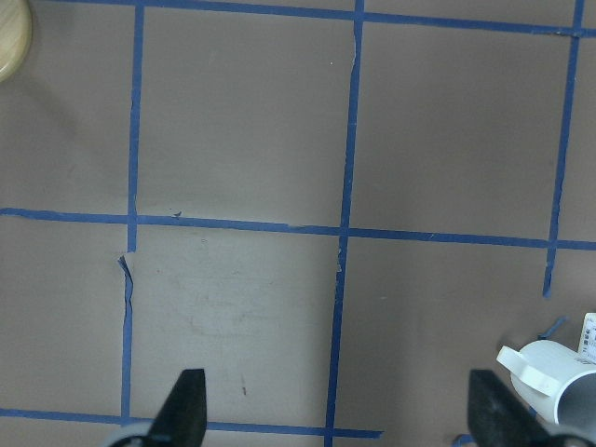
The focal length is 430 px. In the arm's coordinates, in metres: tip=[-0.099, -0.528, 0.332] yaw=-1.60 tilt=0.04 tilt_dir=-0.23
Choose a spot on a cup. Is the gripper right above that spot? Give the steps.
Cup: pixel (553, 377)
Spot straight below the gripper: (309, 255)
Gap right in the picture ≈ 0.238 m
Gap up in the picture ≈ -0.114 m
Picture right, in the arm's axes = (cos(yaw), sin(yaw)) = (cos(-1.60), sin(-1.60)) = (-0.029, -1.000)
Picture up, in the arm's axes = (-sin(yaw), cos(yaw)) = (1.000, -0.029)
Move = gap right × picture right + gap up × picture up = 0.238 × (-0.029, -1.000) + (-0.114) × (1.000, -0.029) = (-0.121, -0.235) m
Goal = tip + move = (-0.099, -0.528) + (-0.121, -0.235) = (-0.220, -0.763) m
Distance to move = √((-0.121)² + (-0.235)²) = 0.264 m
Lined up (within 0.02 m)? 0.264 ≥ 0.02, so no
